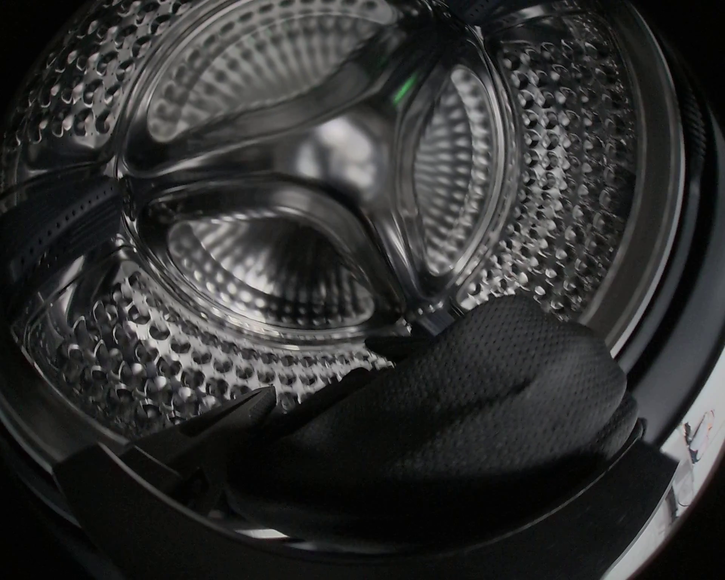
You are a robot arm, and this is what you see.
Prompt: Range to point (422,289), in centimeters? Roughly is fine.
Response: 28 cm

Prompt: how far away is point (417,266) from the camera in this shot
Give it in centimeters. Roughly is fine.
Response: 26 cm

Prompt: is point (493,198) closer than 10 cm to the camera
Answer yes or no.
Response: No

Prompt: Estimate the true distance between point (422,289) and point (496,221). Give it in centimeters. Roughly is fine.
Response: 15 cm

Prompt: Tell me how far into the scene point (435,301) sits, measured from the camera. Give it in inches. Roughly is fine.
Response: 11 in

